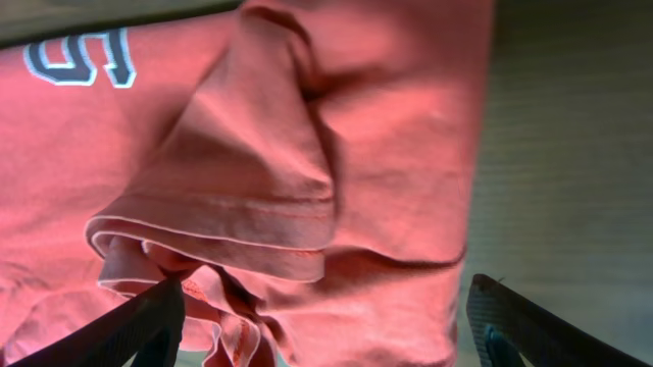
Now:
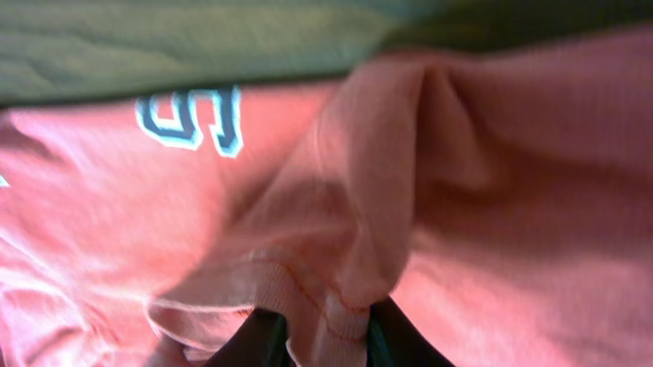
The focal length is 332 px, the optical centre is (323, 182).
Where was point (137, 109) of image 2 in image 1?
[26, 57]
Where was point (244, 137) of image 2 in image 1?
[136, 69]
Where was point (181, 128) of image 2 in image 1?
[74, 69]
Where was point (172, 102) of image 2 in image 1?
[63, 47]
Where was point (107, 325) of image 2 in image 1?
[32, 275]
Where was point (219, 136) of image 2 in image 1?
[113, 71]
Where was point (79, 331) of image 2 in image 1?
[2, 291]
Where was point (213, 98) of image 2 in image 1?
[103, 40]
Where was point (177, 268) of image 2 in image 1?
[98, 202]
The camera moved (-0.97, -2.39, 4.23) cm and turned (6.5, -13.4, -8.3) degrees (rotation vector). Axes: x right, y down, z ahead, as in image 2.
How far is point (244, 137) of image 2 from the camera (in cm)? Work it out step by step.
Match in image 1: (136, 69)
Lens distortion: small
Corrected for the turn = (136, 69) rotated by (-6.5, 13.4, 8.3) degrees = (245, 100)
Parallax in y = 100 − 137 = -37 px
Pixels from centre = 100 − 182 = -82 px
Depth = (focal length × move down − pixels from centre × move ahead) / parallax = (332 × (-2.39) − (-82) × 4.23) / (-37) = (-793.48 − (-346.86)) / (-37) = -446.62 / (-37) = 12.1 cm
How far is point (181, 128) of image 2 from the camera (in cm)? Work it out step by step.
Match in image 1: (74, 69)
Lens distortion: small
Corrected for the turn = (74, 69) rotated by (-6.5, 13.4, 8.3) degrees = (197, 97)
Parallax in y = 97 − 128 = -31 px
Pixels from centre = 97 − 182 = -85 px
Depth = (focal length × move down − pixels from centre × move ahead) / parallax = (332 × (-2.39) − (-85) × 4.23) / (-31) = (-793.48 − (-359.55)) / (-31) = -433.93 / (-31) = 14.0 cm
